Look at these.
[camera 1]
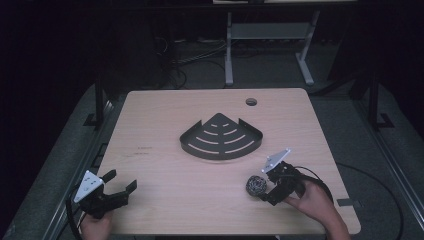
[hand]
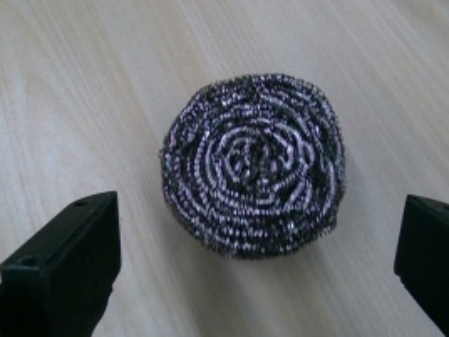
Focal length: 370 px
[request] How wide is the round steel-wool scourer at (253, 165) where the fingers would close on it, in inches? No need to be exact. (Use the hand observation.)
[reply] 2 inches.
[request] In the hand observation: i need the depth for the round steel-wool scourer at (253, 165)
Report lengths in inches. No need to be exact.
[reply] 4 inches.
